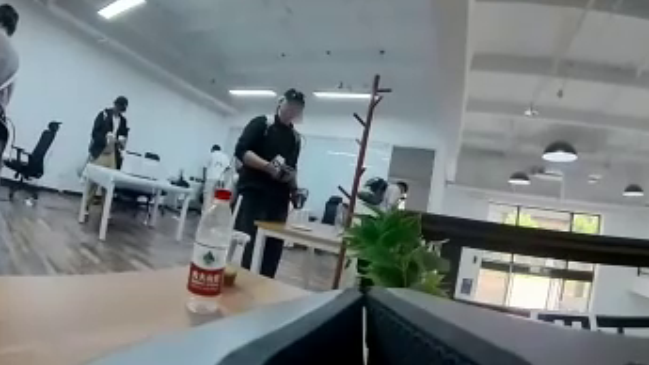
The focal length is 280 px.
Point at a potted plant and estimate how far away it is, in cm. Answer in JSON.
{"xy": [388, 243], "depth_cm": 51.5}
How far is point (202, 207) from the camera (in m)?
6.090
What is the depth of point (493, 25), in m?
3.682
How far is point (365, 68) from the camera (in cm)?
568.7
